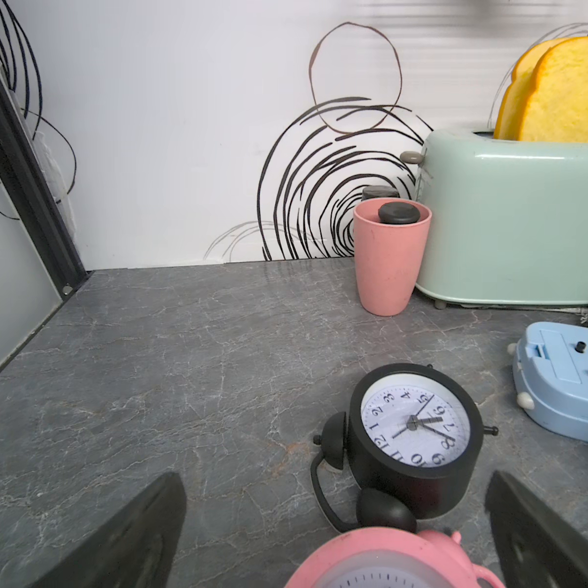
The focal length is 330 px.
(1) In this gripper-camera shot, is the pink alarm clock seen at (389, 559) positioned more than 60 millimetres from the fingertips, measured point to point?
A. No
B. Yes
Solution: B
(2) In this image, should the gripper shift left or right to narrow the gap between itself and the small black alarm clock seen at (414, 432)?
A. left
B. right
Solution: B
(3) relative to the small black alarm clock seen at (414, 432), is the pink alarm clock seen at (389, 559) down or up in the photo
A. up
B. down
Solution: B
